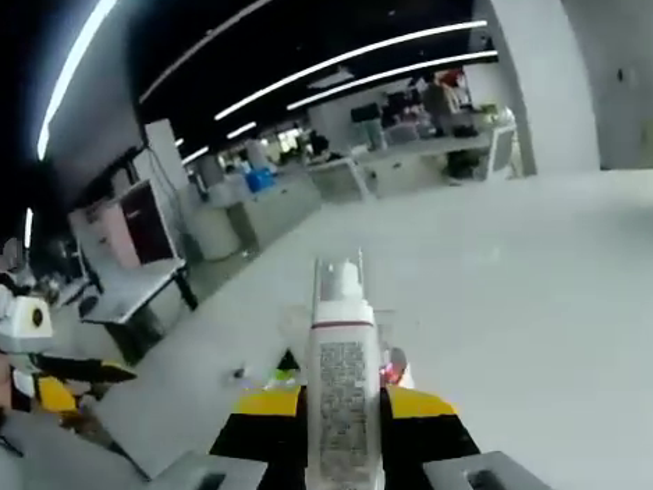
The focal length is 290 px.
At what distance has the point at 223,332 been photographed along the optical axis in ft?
1.958

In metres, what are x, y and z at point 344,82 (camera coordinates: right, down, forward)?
(0.262, -2.727, 4.417)

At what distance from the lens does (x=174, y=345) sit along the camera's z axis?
23.81 inches

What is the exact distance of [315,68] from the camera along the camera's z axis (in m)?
4.213

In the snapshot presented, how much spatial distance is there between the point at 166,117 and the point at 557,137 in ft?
17.852

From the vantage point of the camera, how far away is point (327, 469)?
83 mm

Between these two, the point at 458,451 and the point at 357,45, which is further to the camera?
the point at 357,45

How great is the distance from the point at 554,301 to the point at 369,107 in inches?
191.39

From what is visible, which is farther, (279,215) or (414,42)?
(414,42)

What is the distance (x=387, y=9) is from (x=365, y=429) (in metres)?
4.369

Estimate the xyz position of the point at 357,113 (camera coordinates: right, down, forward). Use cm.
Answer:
(49.2, -225.1, 466.8)

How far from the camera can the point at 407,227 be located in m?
0.816

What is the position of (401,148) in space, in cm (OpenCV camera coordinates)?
(82.1, -108.5, 308.6)

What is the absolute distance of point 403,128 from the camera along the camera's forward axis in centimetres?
396.0

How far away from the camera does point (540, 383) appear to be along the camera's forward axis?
23.7 centimetres

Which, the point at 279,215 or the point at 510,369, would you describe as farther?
the point at 279,215

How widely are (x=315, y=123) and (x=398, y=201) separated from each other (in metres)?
4.393

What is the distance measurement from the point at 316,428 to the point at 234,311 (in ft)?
2.078

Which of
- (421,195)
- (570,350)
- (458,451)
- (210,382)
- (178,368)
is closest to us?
(458,451)

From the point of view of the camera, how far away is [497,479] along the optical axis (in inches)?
1.71

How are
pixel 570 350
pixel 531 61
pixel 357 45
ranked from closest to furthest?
1. pixel 570 350
2. pixel 531 61
3. pixel 357 45

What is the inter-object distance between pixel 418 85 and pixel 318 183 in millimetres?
3293

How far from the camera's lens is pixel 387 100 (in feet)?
14.000
